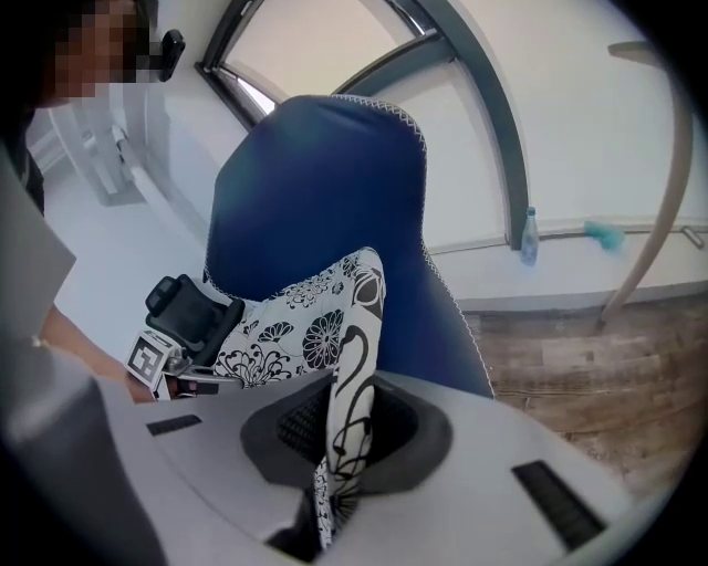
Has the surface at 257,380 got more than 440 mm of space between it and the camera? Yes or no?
No.
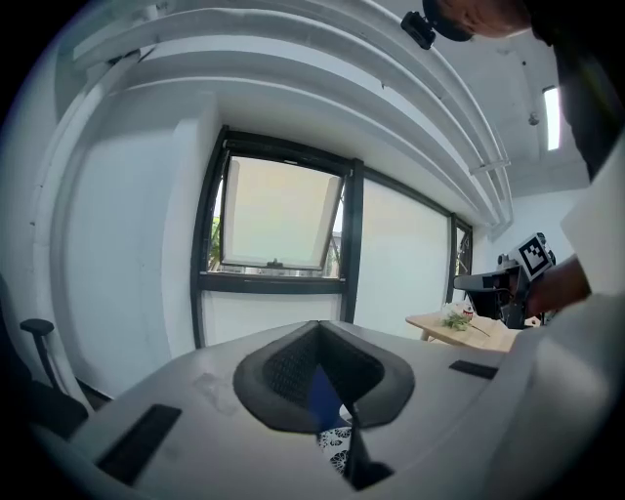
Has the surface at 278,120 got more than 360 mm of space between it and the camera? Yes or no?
Yes.
